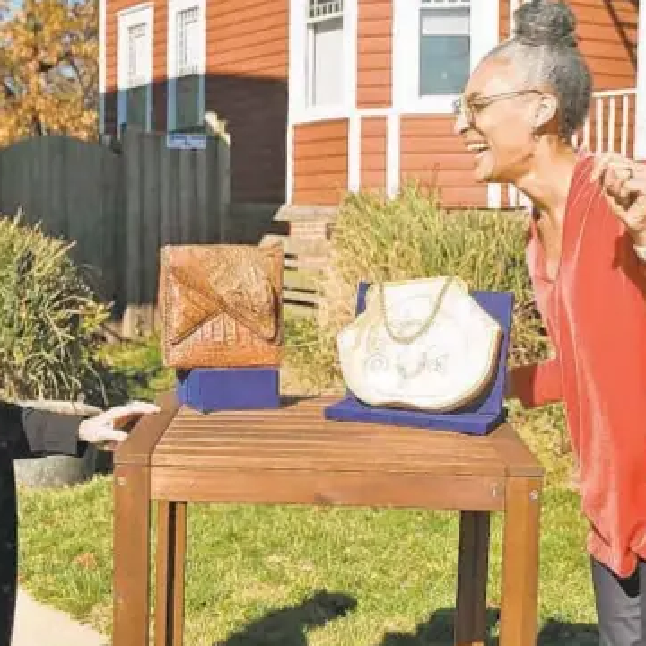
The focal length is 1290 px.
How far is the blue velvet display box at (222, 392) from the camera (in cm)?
296.1
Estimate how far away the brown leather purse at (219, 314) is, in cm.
294.7
